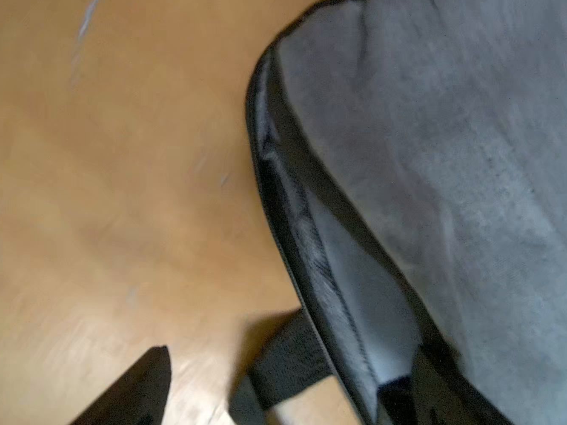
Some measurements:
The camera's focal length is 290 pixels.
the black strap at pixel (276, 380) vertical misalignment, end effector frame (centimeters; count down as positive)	4.6
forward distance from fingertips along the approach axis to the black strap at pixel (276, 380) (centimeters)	2.0
